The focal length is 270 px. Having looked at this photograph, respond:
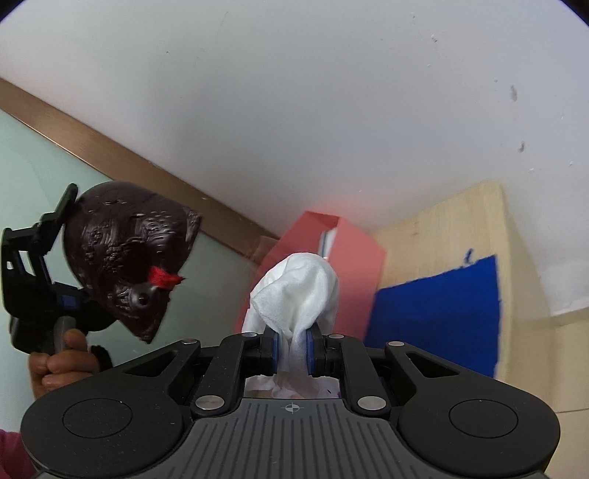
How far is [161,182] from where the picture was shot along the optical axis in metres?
0.440

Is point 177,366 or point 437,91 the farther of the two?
point 437,91

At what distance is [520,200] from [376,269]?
0.668 feet

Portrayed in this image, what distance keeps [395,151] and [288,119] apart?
0.128 metres

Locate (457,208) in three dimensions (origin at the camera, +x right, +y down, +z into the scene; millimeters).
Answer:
(166, -51, 244)

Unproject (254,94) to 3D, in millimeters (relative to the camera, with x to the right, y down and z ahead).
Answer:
(-47, -189, 276)

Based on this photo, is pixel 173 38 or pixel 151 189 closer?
pixel 173 38

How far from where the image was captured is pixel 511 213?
0.597 feet

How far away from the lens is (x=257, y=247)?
0.509 m

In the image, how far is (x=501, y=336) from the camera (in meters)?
0.148

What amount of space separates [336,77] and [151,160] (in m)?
0.364

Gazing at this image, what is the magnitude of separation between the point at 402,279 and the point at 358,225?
15.1cm

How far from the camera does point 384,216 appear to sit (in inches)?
14.47

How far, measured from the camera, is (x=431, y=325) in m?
0.209

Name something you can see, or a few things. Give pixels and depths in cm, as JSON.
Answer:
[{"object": "white cloth", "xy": [295, 295], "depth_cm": 12.0}]

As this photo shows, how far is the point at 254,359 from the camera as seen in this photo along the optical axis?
9.1cm

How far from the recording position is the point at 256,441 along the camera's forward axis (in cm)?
4.4

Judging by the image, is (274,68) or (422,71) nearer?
(422,71)
